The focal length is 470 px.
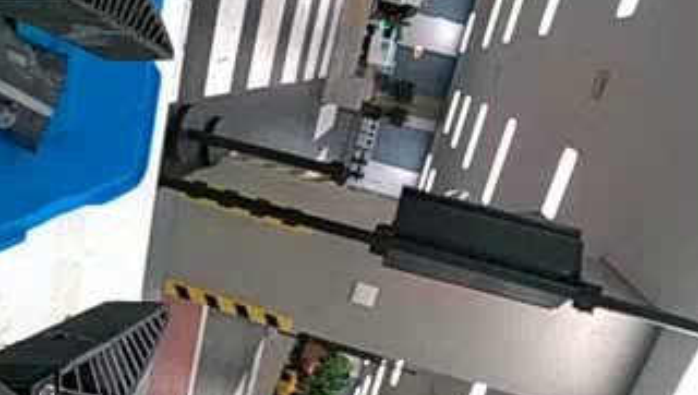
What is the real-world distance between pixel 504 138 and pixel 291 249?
15.527 feet

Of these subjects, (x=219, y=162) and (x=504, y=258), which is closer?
(x=504, y=258)

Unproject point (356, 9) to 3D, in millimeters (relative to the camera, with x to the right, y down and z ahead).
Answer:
(112, -2877, 7123)

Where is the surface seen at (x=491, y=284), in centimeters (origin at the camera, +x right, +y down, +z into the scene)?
(55.7, 34.1, 186.9)

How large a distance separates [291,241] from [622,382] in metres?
1.966

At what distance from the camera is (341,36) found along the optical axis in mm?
6809

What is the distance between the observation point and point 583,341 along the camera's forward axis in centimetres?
258.1

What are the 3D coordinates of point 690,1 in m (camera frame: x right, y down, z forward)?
(2.258, -1.303, 3.104)

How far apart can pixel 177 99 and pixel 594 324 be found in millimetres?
2471

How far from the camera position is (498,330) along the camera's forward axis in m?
2.625

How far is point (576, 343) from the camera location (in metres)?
2.588

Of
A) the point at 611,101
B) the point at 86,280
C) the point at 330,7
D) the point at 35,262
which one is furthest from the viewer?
the point at 330,7

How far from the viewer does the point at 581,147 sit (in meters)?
4.157

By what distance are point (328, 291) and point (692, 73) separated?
8.407 feet

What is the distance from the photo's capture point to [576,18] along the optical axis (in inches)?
204.64

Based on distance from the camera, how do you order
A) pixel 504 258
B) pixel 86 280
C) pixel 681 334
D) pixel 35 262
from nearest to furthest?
pixel 35 262 → pixel 86 280 → pixel 504 258 → pixel 681 334

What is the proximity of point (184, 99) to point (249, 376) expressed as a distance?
18.546ft

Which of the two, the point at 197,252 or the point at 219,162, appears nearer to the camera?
the point at 197,252

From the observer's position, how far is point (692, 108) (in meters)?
2.776

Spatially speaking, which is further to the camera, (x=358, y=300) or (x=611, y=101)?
(x=611, y=101)

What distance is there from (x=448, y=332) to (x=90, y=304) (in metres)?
2.338

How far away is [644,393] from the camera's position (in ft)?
8.186

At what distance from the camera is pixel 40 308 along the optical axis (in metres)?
0.493
